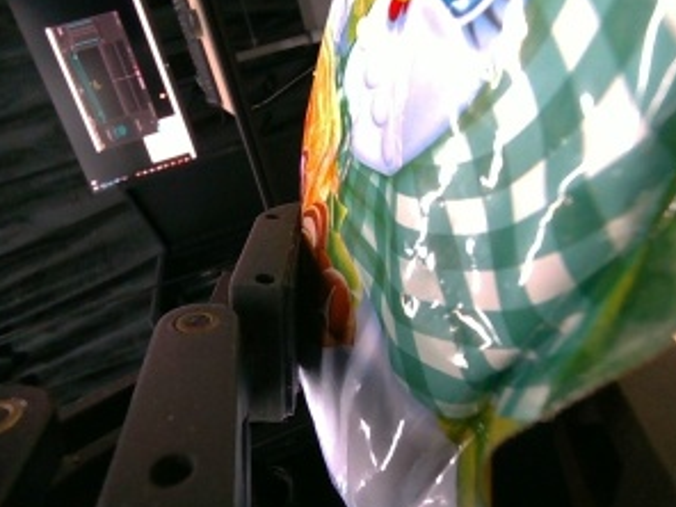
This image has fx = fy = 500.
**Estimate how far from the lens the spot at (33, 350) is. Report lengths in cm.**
248.3

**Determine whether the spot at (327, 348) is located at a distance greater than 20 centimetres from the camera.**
No

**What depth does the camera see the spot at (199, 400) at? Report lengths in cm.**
6.1

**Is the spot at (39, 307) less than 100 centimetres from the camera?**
No

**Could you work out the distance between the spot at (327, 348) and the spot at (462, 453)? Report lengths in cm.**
3.1

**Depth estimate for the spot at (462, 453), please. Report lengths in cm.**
6.3

